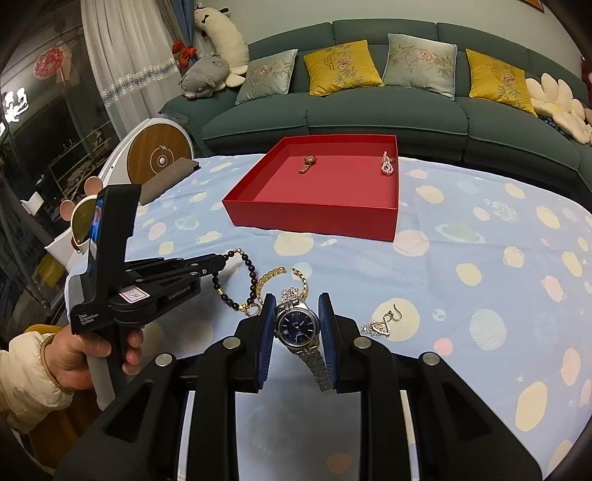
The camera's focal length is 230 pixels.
So how far away from us is the watch at [298, 326] in this picture?
Options: 11.5 centimetres | 6.7 centimetres
11.5 centimetres
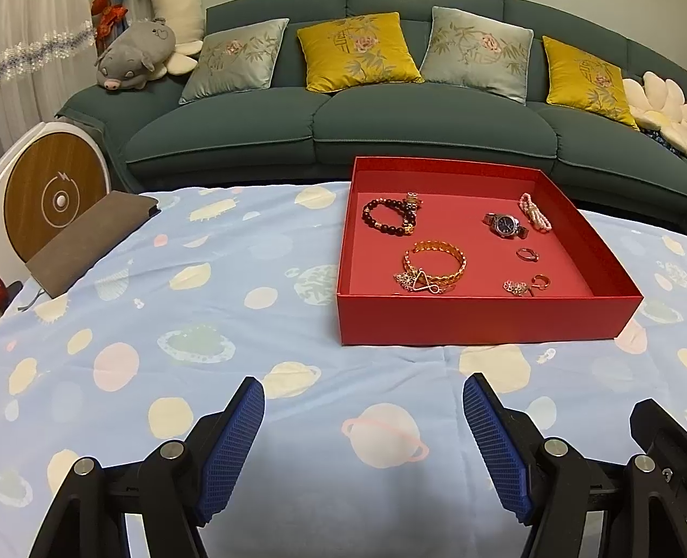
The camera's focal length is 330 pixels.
So how far away from us is the watch at [503, 223] in this picture?
Options: 111.4 centimetres | 49.3 centimetres | 32.8 centimetres | 74.1 centimetres
32.8 centimetres
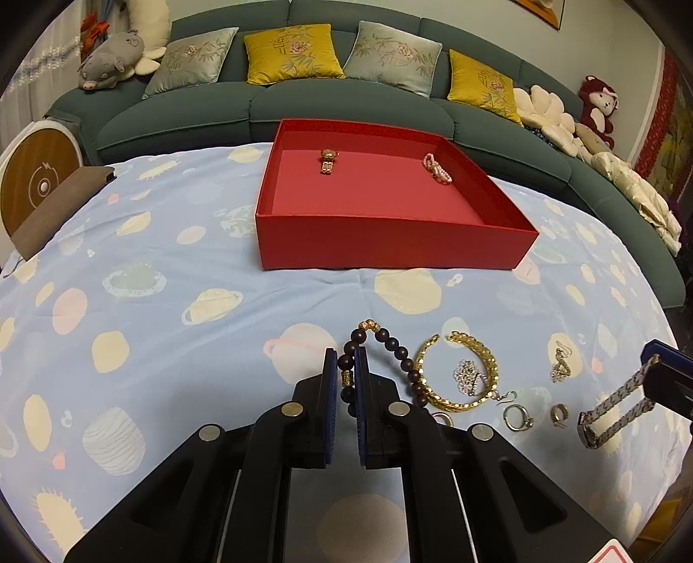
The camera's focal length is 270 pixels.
So how far away from us is pixel [340, 133] in this picture?
Options: 32.7 centimetres | 54.2 centimetres | 89.8 centimetres
32.7 centimetres
